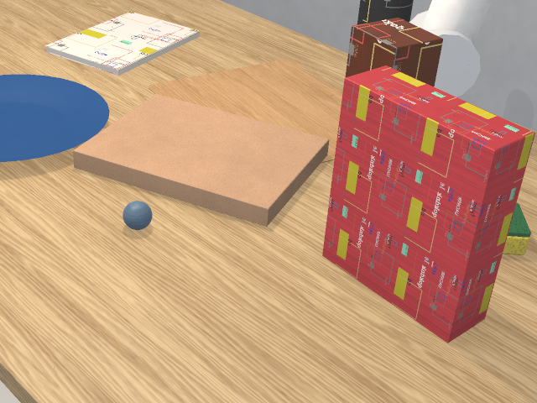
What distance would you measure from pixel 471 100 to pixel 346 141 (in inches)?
32.26

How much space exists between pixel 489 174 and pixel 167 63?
729 millimetres

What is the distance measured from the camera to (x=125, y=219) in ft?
2.82

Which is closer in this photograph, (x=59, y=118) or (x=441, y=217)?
(x=441, y=217)

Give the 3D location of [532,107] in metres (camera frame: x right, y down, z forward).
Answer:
(0.470, -0.167, 1.431)

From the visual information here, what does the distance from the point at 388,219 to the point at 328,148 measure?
1.031 ft

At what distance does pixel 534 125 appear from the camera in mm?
1439

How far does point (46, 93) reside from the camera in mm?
1120

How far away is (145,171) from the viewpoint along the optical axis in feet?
3.05

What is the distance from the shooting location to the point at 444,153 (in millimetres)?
682

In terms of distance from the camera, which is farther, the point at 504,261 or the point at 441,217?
the point at 504,261

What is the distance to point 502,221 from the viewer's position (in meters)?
0.71

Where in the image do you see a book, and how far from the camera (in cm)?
(122, 43), 129.8 cm

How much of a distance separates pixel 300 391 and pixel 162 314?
15.7cm

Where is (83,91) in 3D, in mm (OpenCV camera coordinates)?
(-256, -152, 1113)

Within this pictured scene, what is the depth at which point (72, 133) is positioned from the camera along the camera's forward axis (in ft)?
3.39

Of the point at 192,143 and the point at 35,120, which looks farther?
the point at 35,120

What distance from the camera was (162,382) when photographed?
0.68 meters
